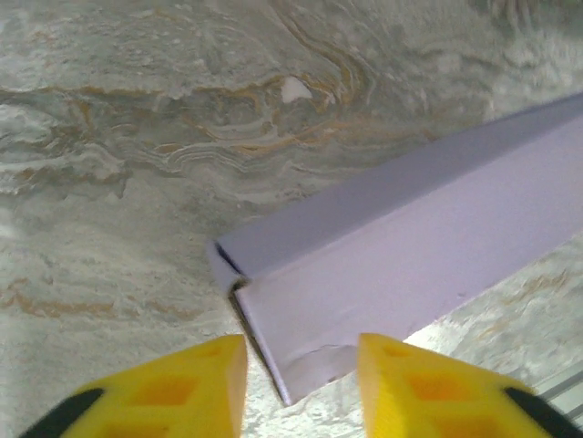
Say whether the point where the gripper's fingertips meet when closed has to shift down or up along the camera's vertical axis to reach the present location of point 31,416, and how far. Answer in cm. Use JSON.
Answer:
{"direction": "down", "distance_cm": 8.1}

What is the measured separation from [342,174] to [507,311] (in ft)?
0.623

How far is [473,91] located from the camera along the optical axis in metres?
0.291

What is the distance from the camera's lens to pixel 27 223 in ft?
0.678

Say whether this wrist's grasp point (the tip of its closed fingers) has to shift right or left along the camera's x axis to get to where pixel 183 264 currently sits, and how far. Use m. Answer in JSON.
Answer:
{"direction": "left", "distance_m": 0.074}

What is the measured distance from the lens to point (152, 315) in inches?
8.90

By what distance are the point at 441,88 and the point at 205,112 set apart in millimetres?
185

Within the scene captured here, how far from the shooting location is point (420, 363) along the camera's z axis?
72mm

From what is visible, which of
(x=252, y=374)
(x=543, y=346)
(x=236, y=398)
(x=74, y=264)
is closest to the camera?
(x=236, y=398)

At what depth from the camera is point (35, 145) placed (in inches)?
8.16

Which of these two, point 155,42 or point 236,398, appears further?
point 155,42

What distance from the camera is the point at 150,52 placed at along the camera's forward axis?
22.4 centimetres

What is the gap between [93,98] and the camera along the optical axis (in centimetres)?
21.5

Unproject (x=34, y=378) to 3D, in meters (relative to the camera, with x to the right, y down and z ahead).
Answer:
(-0.154, 0.093, 0.208)

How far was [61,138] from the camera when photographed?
0.692 ft

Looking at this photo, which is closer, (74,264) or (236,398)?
(236,398)

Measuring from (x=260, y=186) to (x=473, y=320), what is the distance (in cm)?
20.7

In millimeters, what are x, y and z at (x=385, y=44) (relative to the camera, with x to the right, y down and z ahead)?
(68, -133, 269)

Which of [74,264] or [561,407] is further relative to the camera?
[561,407]

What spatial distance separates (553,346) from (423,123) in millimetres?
234

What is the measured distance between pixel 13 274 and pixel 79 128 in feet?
0.306

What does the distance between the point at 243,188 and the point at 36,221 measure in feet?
0.406

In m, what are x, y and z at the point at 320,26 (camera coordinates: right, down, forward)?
(0.017, -0.138, 0.254)

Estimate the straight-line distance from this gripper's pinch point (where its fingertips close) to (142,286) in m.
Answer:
0.164

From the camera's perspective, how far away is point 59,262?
21.1 centimetres

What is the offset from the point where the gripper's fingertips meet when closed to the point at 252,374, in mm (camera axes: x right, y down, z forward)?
(-31, 71, 151)

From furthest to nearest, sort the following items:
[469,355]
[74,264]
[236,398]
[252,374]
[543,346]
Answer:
[543,346] → [469,355] → [252,374] → [74,264] → [236,398]
